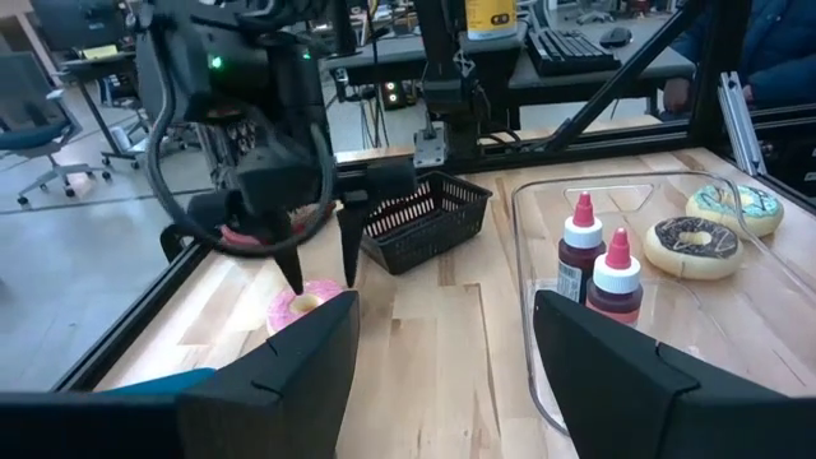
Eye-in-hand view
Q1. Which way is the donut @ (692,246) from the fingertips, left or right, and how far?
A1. Looks like 0.25 meters right.

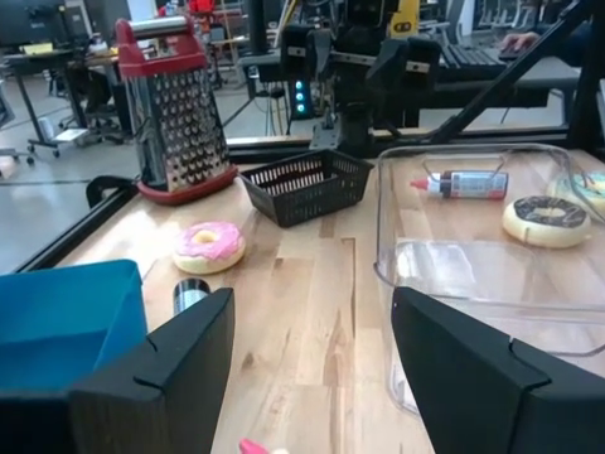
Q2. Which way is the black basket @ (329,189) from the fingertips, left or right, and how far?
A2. Looks like 0.05 meters right.

